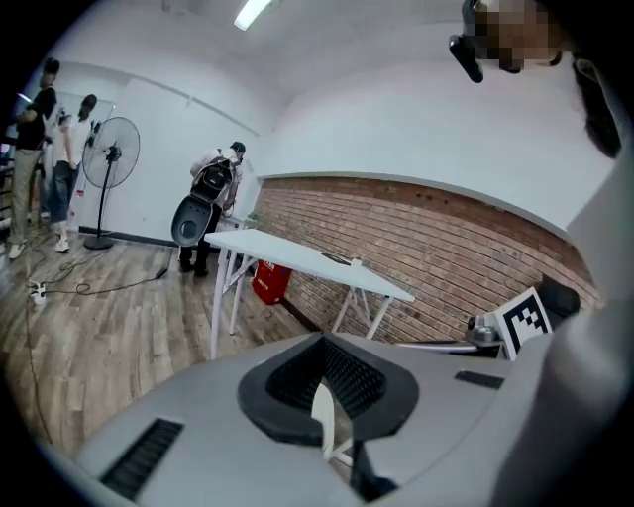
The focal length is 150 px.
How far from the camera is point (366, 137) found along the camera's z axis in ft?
3.36

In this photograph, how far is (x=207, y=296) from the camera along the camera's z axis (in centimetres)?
116.4

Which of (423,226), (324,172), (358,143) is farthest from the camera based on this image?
(324,172)

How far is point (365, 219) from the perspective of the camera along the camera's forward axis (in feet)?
3.68

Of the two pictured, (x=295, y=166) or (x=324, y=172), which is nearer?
(x=324, y=172)

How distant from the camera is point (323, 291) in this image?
127.6cm

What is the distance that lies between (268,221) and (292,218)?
486mm

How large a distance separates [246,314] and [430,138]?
1.97 m

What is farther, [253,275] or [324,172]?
[253,275]

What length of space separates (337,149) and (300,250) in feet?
3.54

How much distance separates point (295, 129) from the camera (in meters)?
1.68

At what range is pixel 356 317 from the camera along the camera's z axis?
106.9 centimetres

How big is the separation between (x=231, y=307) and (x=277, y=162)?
1.83 m

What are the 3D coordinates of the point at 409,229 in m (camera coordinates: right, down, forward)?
(0.616, -0.177, 0.911)

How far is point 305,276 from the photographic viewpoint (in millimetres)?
1421

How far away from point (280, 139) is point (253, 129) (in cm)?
57.7

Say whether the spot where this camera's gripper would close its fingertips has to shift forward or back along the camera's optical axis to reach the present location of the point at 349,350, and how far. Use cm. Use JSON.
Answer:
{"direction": "back", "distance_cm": 2.8}

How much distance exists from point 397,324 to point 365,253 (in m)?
0.55

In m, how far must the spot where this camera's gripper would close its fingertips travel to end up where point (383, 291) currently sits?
0.46

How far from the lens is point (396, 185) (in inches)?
38.91

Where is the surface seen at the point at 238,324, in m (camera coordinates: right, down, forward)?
(-0.626, 0.540, 1.028)

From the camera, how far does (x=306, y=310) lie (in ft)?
4.49

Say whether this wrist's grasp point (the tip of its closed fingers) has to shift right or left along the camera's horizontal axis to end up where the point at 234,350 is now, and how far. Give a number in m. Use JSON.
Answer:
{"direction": "left", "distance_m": 0.546}

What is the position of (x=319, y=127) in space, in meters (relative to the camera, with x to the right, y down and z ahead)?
(0.012, -1.456, 1.388)

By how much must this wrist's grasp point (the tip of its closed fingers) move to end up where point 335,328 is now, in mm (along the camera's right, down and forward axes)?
(118, 488, 931)

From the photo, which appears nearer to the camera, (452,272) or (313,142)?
(452,272)

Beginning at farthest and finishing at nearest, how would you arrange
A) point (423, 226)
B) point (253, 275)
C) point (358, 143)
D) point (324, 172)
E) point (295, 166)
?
point (253, 275), point (295, 166), point (324, 172), point (358, 143), point (423, 226)
